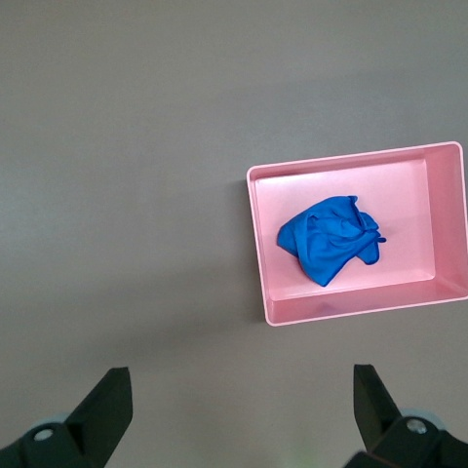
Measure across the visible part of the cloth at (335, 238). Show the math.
Physical size ≈ 14.3 cm
Edges: (299, 260), (371, 217)
Apparent size = √((371 - 299)² + (260 - 217)²) = 84 px
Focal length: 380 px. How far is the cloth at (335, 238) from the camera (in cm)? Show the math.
Depth = focal length × physical size / apparent size = 380 × 14.3 / 84 = 64.7 cm
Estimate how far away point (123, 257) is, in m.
0.66
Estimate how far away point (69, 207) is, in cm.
64.7
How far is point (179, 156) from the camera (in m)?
0.64
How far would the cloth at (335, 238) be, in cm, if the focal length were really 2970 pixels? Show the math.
Depth = focal length × physical size / apparent size = 2970 × 14.3 / 84 = 505.6 cm
